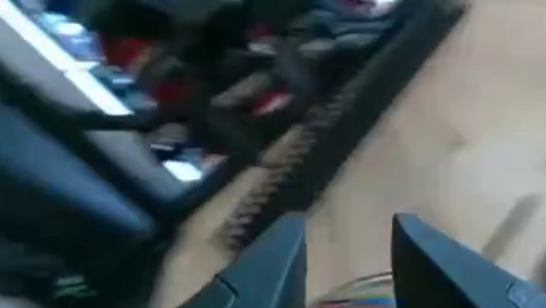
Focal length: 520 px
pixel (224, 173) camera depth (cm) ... 83.2
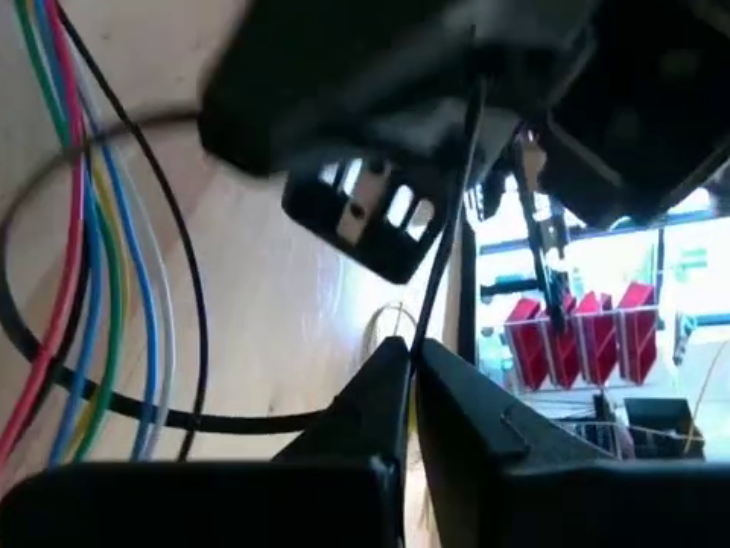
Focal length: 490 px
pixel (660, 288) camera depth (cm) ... 300.8
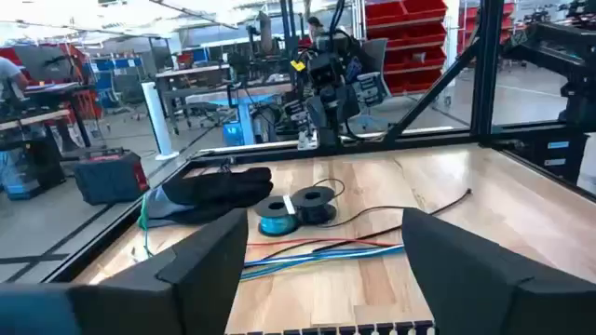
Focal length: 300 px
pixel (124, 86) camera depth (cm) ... 375.7
